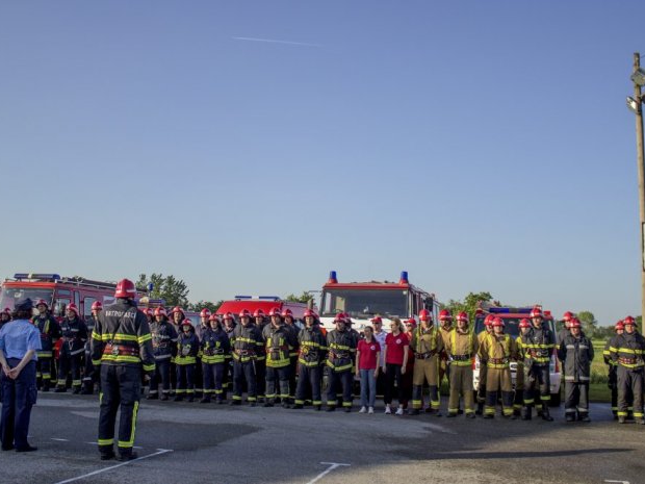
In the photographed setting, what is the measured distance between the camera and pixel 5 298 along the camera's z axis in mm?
19619

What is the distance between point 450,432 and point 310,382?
4.00m

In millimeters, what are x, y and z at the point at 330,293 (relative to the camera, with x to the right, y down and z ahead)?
(188, 1227, 17562)

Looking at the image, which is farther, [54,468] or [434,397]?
[434,397]

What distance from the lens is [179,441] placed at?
997 cm

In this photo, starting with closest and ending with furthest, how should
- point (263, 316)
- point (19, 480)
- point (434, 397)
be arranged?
point (19, 480) → point (434, 397) → point (263, 316)

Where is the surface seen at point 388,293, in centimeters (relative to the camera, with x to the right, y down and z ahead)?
(156, 121, 1728)

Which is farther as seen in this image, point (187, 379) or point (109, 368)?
point (187, 379)

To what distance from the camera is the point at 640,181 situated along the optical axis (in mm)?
20116

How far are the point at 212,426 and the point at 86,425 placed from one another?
194 cm

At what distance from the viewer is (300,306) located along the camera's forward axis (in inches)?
855

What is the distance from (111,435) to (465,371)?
7.60m

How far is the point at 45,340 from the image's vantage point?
54.1 ft

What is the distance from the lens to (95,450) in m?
9.22

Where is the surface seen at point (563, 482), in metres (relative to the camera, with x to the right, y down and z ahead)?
(2.63, 2.63, 7.99)

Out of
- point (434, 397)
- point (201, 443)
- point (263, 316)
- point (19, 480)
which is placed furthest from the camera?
point (263, 316)

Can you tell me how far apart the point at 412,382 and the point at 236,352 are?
147 inches

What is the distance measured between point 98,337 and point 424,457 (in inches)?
172

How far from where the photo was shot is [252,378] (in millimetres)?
15436

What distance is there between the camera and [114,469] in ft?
26.2

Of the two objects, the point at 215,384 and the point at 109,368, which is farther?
the point at 215,384

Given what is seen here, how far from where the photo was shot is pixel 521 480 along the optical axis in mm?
8079

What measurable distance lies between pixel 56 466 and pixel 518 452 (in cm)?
589
